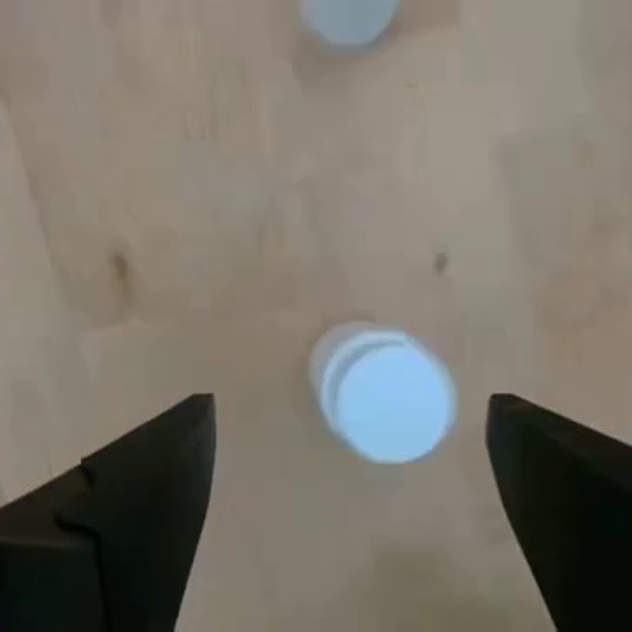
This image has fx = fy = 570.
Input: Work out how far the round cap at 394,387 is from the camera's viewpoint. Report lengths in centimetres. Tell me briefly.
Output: In this image, the depth of the round cap at 394,387 is roughly 16.2 cm.
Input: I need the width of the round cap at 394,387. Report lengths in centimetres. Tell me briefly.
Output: The real-world width of the round cap at 394,387 is close to 3.4 cm.
